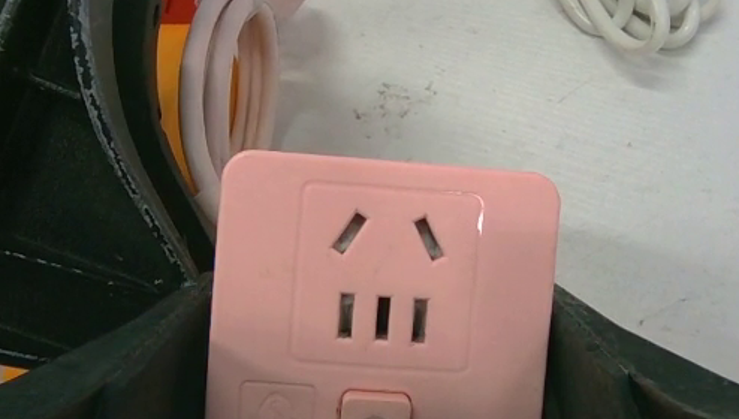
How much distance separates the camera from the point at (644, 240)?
Roughly 0.25 meters.
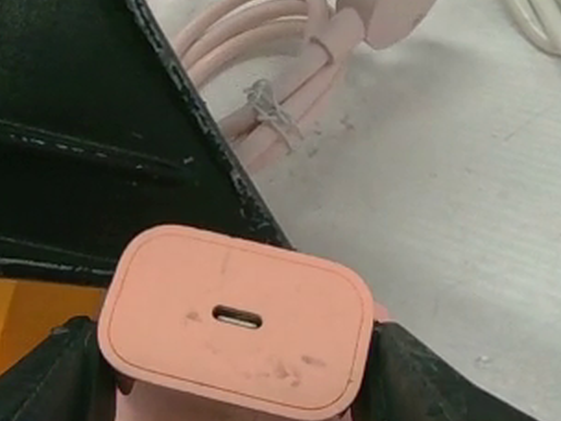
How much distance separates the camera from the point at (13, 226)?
Roughly 0.14 meters.
